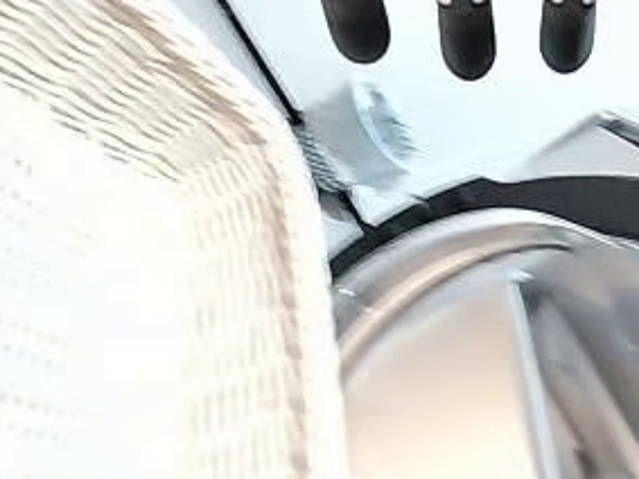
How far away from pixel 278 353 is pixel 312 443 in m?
0.048

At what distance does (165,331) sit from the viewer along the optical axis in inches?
12.44

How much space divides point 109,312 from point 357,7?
18.6cm

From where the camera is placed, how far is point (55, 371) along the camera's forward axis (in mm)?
271

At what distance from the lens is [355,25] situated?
0.159m

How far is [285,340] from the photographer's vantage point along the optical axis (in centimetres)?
32.8

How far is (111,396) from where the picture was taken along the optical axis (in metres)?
0.284

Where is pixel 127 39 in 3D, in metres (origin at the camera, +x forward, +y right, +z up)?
(0.320, -0.076, 0.082)

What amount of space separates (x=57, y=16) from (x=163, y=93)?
0.161 feet

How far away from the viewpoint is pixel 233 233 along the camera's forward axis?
0.366 metres

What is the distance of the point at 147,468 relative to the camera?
0.283 meters

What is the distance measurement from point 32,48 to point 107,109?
3.5 centimetres

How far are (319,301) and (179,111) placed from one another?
0.350ft

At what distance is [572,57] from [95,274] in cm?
20.6

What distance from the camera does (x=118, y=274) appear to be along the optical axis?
0.311 meters

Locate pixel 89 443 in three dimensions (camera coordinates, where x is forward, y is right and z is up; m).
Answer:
(0.269, -0.077, -0.071)

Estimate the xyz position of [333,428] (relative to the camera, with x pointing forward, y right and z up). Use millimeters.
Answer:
(303, 6, -80)

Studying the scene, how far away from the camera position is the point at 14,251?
279 mm
